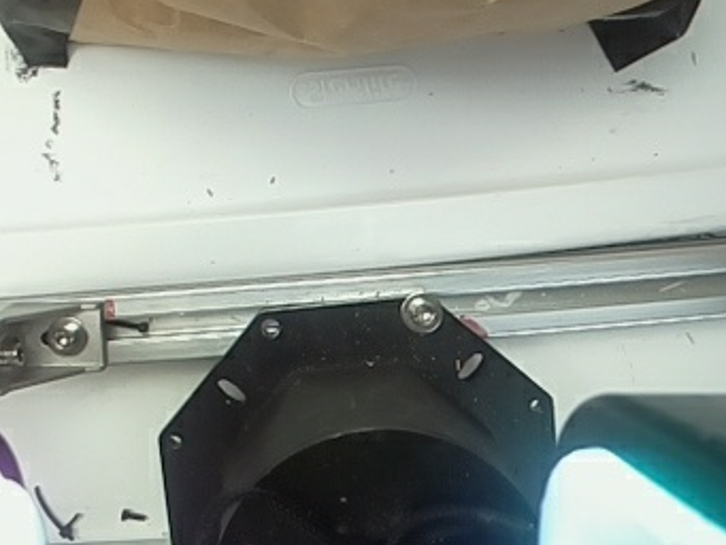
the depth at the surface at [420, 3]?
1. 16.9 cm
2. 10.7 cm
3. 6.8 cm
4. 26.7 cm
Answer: 1
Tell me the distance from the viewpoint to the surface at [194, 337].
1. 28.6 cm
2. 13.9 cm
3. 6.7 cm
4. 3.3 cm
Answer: 1
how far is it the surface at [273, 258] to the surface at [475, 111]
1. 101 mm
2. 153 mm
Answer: 1
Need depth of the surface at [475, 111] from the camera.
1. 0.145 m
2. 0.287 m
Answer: 2
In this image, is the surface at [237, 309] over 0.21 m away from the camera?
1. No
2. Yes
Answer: 2
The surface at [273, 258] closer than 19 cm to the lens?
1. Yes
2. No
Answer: 2
